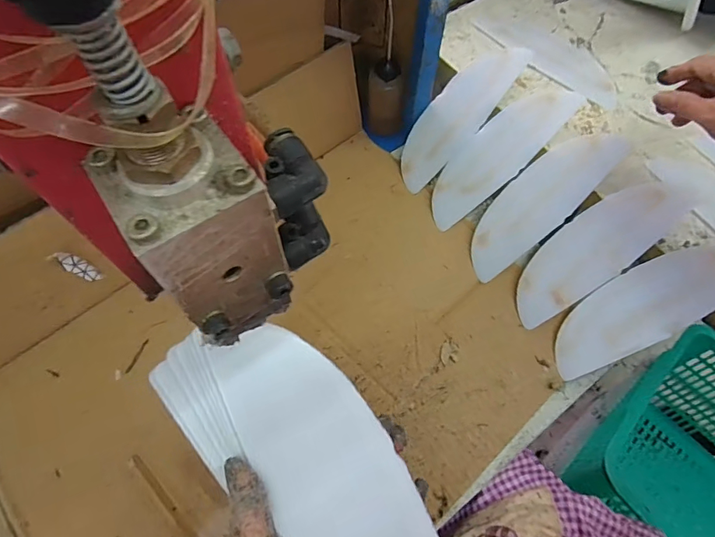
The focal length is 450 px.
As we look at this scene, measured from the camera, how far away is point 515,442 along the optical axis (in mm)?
450

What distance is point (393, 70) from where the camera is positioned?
532mm

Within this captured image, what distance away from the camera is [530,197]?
1.685ft

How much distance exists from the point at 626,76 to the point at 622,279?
0.299m

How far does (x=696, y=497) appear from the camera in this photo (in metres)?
0.883

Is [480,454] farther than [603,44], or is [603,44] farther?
[603,44]

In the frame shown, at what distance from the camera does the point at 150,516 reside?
1.359 feet

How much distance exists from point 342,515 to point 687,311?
408mm

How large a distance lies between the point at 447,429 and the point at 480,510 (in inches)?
4.69

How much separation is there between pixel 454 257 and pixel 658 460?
740mm

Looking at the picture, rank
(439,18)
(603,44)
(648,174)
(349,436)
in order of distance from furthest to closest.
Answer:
(603,44), (648,174), (439,18), (349,436)

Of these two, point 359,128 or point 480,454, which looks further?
point 359,128

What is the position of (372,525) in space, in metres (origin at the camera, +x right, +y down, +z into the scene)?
(0.008, 0.137, 0.249)

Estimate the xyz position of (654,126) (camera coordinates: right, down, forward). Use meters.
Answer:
(0.370, -0.178, 0.541)

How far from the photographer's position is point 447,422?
44.5cm

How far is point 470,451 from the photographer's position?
43.3 centimetres

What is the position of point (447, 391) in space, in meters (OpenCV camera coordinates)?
(0.091, 0.122, 0.456)

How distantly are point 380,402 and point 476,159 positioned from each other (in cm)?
30.9

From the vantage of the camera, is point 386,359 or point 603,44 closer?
point 386,359

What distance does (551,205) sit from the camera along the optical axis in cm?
50.4

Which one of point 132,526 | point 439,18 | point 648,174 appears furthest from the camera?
point 648,174

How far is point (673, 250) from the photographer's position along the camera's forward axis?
46.4 cm

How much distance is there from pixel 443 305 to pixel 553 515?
0.236 metres
